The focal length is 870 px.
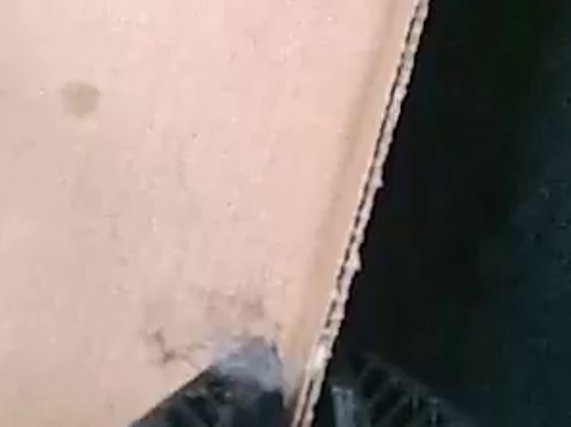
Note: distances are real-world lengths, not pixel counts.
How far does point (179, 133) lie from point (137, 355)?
1.61 inches

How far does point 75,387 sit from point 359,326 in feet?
0.173

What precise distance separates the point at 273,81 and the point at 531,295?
61mm

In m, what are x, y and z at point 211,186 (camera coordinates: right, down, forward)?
(-0.013, -0.005, 0.158)

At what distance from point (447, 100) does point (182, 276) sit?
59mm

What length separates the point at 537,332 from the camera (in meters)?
0.157

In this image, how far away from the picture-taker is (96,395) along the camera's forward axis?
160 mm

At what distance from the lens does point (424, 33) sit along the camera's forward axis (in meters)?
0.163

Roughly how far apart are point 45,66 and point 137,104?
0.061ft

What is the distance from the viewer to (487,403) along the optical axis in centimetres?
15.6

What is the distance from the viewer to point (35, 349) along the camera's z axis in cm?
16.2

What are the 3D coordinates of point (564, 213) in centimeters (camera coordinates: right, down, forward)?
(5.2, 0.0, 15.8)

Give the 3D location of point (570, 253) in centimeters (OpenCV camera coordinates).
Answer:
(5.3, 0.7, 15.7)

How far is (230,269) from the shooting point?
0.513 ft

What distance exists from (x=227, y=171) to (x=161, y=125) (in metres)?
0.015

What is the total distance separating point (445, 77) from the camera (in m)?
0.162

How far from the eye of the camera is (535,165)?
6.27 inches

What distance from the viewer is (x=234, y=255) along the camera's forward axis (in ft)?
0.513
